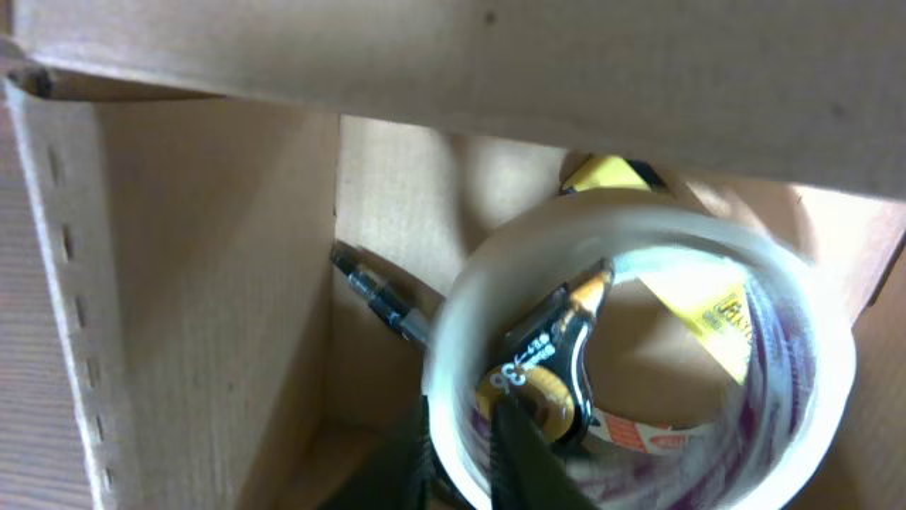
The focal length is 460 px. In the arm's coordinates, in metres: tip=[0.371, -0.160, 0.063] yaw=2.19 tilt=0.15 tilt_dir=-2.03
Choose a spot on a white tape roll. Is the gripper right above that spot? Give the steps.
White tape roll: pixel (753, 461)
Where the gripper would land: (462, 342)
Error right in the picture ≈ 0.089 m
Error up in the picture ≈ -0.039 m
Picture right, in the arm's axes = (cos(yaw), sin(yaw)) = (cos(2.19), sin(2.19)) = (-0.580, 0.814)
Picture up, in the arm's axes = (-sin(yaw), cos(yaw)) = (-0.814, -0.580)
Move = error right × picture right + error up × picture up = 0.089 × (-0.580, 0.814) + (-0.039) × (-0.814, -0.580) = (-0.020, 0.095) m
Target = tip + move = (0.371, -0.160) + (-0.020, 0.095) = (0.351, -0.065) m
Length of the move = √((-0.020)² + 0.095²) = 0.097 m
Lined up (within 0.02 m)? 0.097 ≥ 0.02, so no
